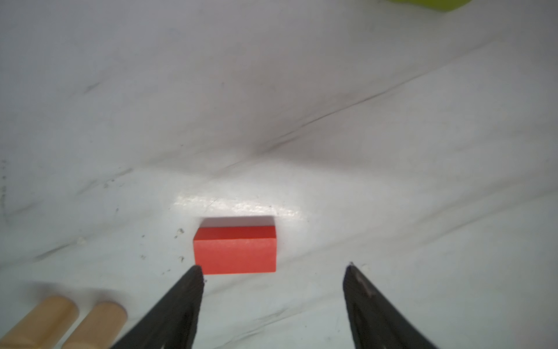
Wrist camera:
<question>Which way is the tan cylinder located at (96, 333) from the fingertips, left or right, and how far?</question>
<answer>132 mm left</answer>
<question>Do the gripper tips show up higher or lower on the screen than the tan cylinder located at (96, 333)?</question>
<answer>higher</answer>
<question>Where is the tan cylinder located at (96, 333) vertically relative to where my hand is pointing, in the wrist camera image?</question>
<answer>86 mm down</answer>
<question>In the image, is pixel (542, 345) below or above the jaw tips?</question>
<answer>below</answer>
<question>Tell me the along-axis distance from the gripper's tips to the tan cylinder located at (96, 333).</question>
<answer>18 mm</answer>
